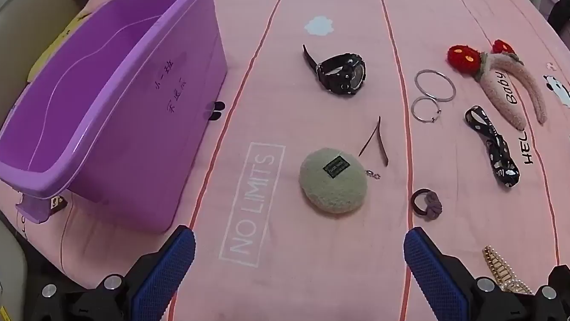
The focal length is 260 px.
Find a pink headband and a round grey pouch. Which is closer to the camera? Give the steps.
Pink headband: at (493, 87), depth ≈ 33.3 cm
Round grey pouch: at (333, 184), depth ≈ 26.3 cm
Depths: 26.3 < 33.3
Closer: round grey pouch
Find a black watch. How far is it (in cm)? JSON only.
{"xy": [340, 73], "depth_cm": 34.7}
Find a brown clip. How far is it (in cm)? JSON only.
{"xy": [384, 154], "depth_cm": 31.7}
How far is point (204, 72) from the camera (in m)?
0.332
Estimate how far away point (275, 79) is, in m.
0.404
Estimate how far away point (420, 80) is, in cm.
38.3
